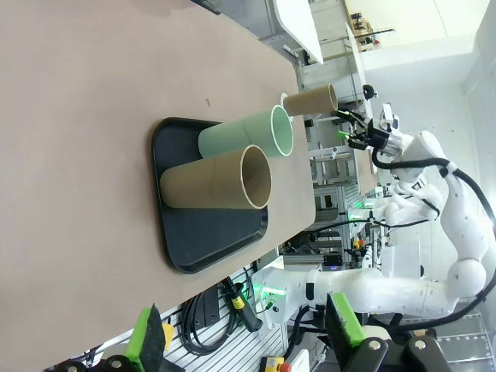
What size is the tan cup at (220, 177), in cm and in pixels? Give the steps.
True size ≈ 16.9 cm
Opposite edges: (161, 177), (270, 177)
Size in the image = 270 - 161 = 109 px
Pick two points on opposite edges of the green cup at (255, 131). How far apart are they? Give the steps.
True size ≈ 16.7 cm
Opposite edges: (201, 132), (292, 131)
Size in the image = √((292 - 201)² + (132 - 131)²) = 91 px
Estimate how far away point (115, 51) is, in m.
0.418
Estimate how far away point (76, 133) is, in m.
0.361
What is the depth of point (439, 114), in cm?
427.3
